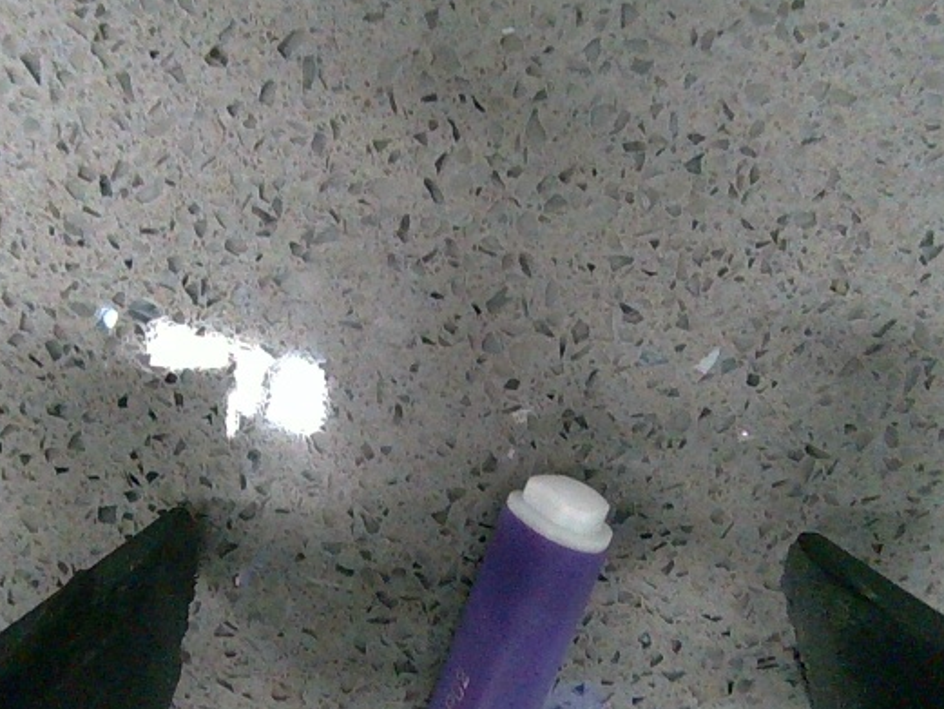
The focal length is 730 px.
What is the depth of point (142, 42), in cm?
9.0
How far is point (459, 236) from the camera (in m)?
0.097
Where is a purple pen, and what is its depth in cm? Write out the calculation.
Location: (553, 535)
Edges: (457, 633), (555, 672)
Size in pixels = sqrt((555 - 457)^2 + (672 - 633)^2) = 105 px
Actual size: about 1.4 cm
Distance from the camera = focal length * actual size / size in pixels = 730 * 1.4 / 105 = 9.7 cm
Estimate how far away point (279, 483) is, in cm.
10.1
